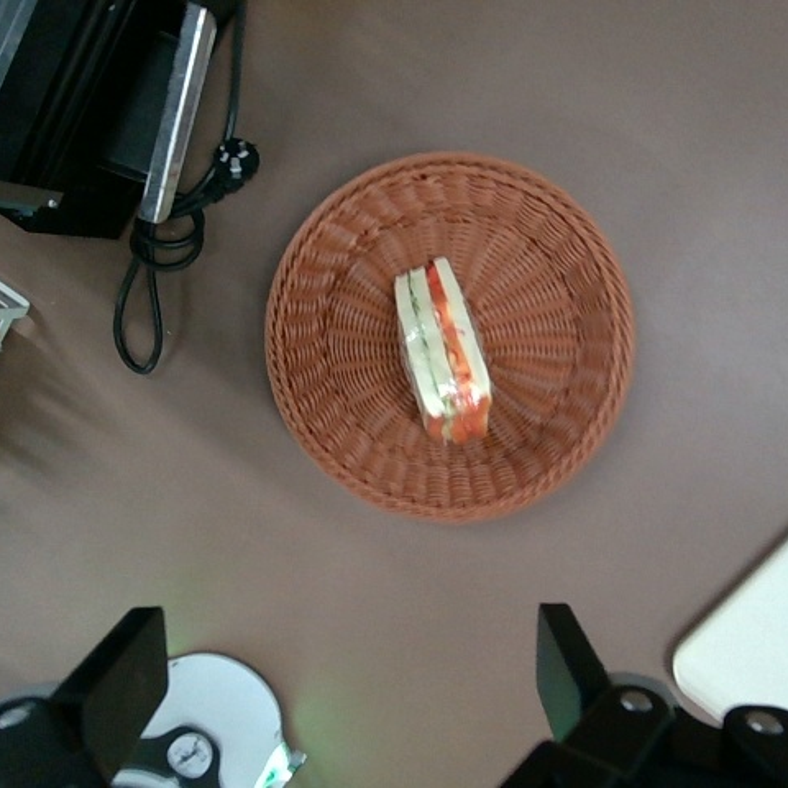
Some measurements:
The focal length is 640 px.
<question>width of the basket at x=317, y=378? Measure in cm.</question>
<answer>29.3 cm</answer>
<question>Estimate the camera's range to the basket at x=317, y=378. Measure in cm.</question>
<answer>55.1 cm</answer>
